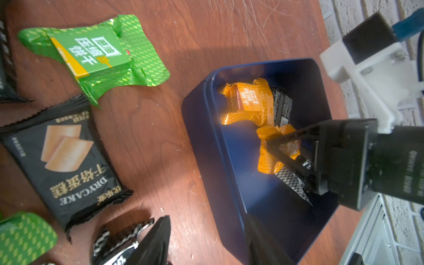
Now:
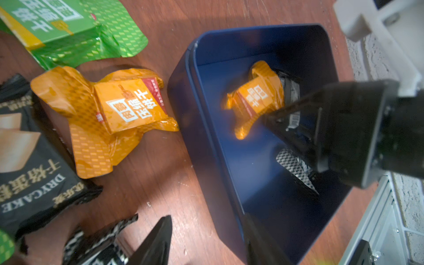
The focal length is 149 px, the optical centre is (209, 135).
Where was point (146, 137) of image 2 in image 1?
[162, 149]
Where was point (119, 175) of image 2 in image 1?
[137, 181]
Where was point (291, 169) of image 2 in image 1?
[287, 182]
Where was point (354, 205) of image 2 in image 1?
[347, 219]
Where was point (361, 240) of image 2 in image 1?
[354, 253]
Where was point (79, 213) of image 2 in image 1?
[103, 215]
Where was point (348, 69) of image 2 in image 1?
[338, 91]
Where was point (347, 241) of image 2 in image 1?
[340, 253]
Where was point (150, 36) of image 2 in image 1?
[169, 64]
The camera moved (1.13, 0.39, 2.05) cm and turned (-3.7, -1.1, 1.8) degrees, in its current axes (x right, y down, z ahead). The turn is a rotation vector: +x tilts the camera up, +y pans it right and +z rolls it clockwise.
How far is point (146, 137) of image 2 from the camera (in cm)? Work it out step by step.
Same point in image 1: (162, 149)
Lens distortion: small
Corrected for the turn = (162, 149) rotated by (3.7, 1.1, -1.8) degrees = (166, 141)
Parallax in x = 166 - 146 = 20 px
Pixels from centre = 166 - 209 = -43 px
Depth = (focal length * move right - pixels from centre * move ahead) / parallax = (149 * 1.13 - (-43) * 2.05) / 20 = (168.37 - (-88.15)) / 20 = 256.52 / 20 = 12.8 cm
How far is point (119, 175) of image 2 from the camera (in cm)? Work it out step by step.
Same point in image 1: (137, 181)
Lens distortion: small
Corrected for the turn = (137, 181) rotated by (3.7, 1.1, -1.8) degrees = (143, 172)
Parallax in x = 143 - 119 = 24 px
Pixels from centre = 143 - 209 = -66 px
Depth = (focal length * move right - pixels from centre * move ahead) / parallax = (149 * 1.13 - (-66) * 2.05) / 24 = (168.37 - (-135.3)) / 24 = 303.67 / 24 = 12.7 cm
